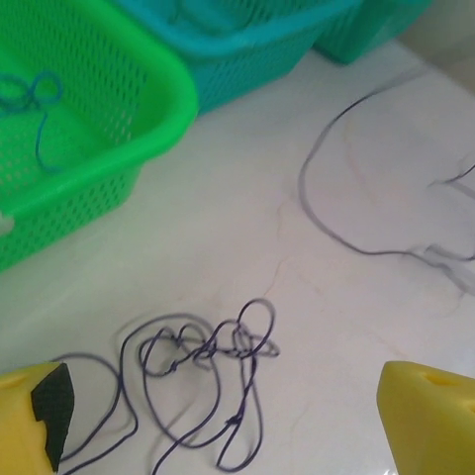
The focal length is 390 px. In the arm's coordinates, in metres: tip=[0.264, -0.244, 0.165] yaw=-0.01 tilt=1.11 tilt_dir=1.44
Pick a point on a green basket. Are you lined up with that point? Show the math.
Green basket: pixel (148, 109)
Going straight down, the gripper lands at: (158, 461)
Offset right in the image ~ -0.033 m
Offset up in the image ~ 0.201 m
Image right, in the arm's axes = (cos(yaw), sin(yaw)) = (cos(-0.01), sin(-0.01)) = (1.000, -0.010)
Image up, in the arm's axes = (-sin(yaw), cos(yaw)) = (0.010, 1.000)
Move = offset right * image right + offset up * image up = -0.033 * (1.000, -0.010) + 0.201 * (0.010, 1.000) = (-0.031, 0.201) m
Target = tip + move = (0.264, -0.244) + (-0.031, 0.201) = (0.233, -0.043) m
Distance to move = sqrt((-0.031)**2 + 0.201**2) = 0.203 m
Lined up (within 0.02 m)? 0.203 >= 0.02, so no
